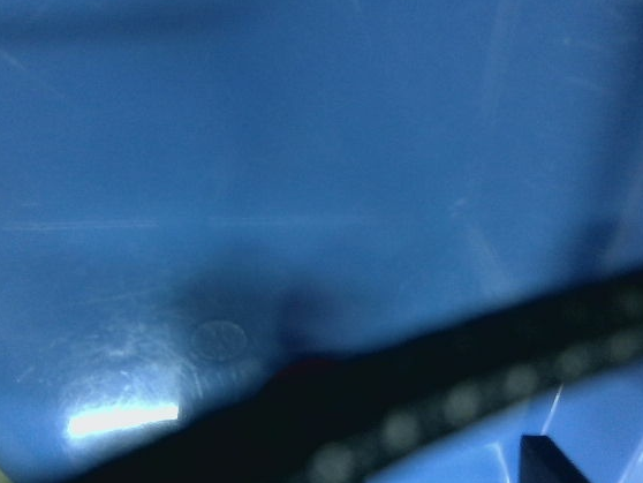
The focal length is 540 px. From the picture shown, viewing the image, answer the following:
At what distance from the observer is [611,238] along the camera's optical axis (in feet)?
0.538

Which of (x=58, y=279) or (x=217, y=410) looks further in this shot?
(x=58, y=279)

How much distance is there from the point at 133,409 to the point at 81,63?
0.429ft

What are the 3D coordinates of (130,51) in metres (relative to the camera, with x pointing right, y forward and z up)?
(-0.040, 0.115, 0.040)

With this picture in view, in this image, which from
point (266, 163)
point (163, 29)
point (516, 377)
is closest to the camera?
point (516, 377)

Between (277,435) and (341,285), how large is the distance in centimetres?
10.1

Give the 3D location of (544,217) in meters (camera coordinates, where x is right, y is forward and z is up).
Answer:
(0.065, 0.157, 0.007)

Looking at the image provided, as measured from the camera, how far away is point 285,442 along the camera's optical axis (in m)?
0.066

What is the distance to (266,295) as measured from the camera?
167 mm

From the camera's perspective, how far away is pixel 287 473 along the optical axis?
63 millimetres

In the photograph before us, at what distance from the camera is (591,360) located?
8.3cm

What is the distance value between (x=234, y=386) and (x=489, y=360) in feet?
0.457

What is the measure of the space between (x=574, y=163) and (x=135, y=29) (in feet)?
0.375

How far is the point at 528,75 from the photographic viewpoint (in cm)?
12.9

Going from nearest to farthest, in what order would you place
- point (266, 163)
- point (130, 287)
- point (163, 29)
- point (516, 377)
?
1. point (516, 377)
2. point (163, 29)
3. point (266, 163)
4. point (130, 287)

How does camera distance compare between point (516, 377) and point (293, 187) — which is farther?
point (293, 187)

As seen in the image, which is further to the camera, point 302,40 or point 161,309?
point 161,309

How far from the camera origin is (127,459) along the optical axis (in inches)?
2.90

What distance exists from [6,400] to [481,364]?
178 millimetres

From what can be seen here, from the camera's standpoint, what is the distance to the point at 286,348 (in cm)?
18.5

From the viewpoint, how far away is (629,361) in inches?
3.42

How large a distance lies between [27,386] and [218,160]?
114 mm

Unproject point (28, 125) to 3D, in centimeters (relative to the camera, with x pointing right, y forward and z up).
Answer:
(-6.7, 12.3, 2.7)
